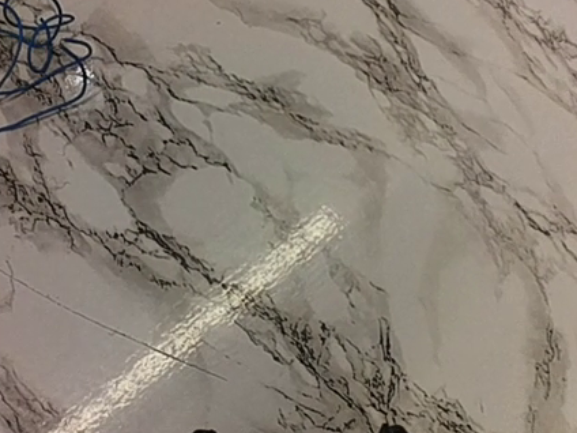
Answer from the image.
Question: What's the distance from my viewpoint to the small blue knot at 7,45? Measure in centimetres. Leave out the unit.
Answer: 23.0

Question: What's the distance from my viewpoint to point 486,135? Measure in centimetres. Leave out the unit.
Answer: 26.0

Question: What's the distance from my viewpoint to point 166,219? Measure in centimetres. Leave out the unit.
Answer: 21.8

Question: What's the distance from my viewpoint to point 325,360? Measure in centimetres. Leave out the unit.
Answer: 21.2

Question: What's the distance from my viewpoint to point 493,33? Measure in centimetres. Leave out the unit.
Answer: 28.5

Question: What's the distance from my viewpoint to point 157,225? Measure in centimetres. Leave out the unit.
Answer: 21.7

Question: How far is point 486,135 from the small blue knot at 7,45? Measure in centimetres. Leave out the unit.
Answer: 29.0

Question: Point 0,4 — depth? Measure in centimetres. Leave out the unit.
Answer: 23.7

